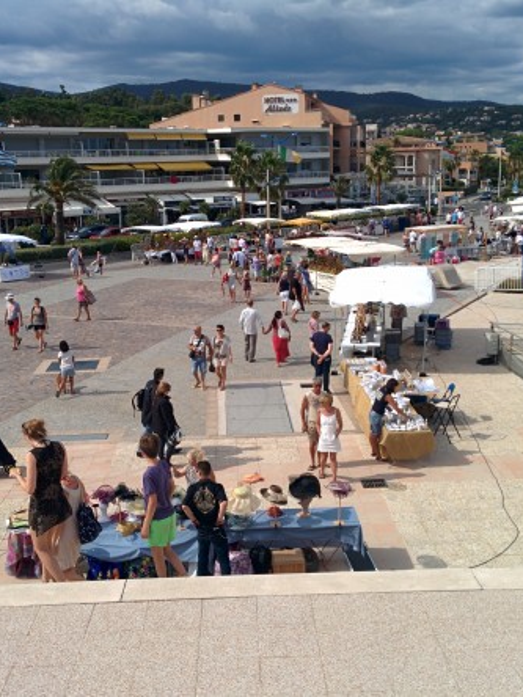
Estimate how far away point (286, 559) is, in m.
7.117
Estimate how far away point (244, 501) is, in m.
7.559
